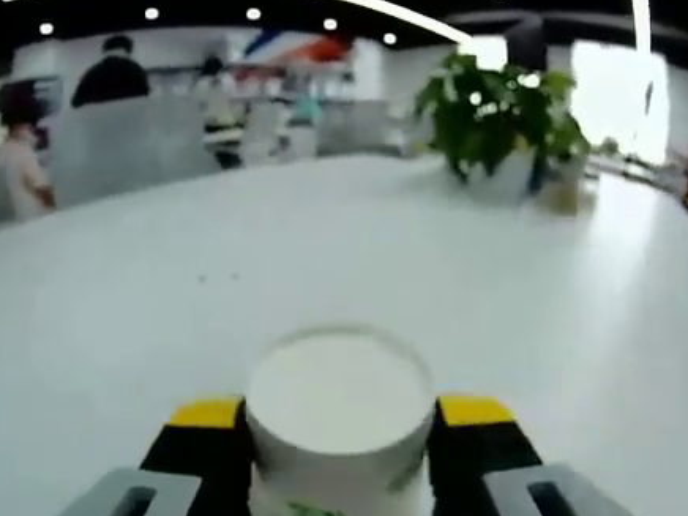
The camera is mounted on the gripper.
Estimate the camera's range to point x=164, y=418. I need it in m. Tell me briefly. In camera coordinates, point x=164, y=418 has a depth of 0.156 m.
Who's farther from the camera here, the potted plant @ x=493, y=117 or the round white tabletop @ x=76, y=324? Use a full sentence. Comparing the potted plant @ x=493, y=117 with the round white tabletop @ x=76, y=324, the object at greater depth is the potted plant.
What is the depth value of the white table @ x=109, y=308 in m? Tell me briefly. The depth of the white table @ x=109, y=308 is 0.252 m.
